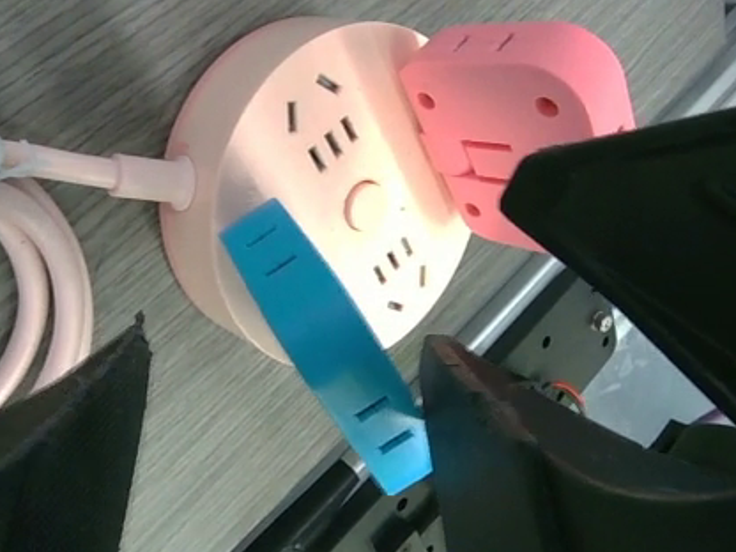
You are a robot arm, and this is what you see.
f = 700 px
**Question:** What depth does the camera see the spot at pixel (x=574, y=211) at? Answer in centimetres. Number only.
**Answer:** 12.3

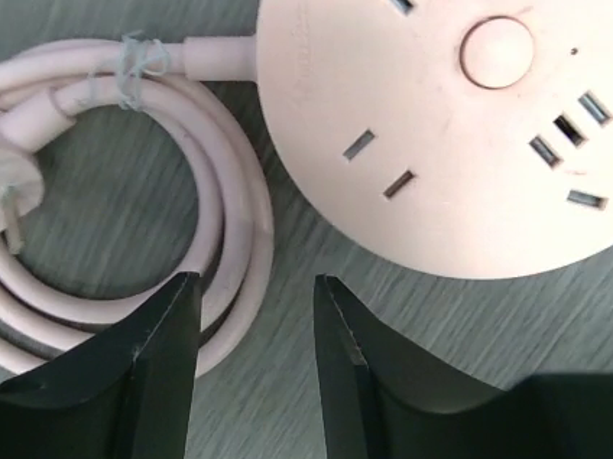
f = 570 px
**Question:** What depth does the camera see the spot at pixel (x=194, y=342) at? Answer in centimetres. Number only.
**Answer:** 13.6

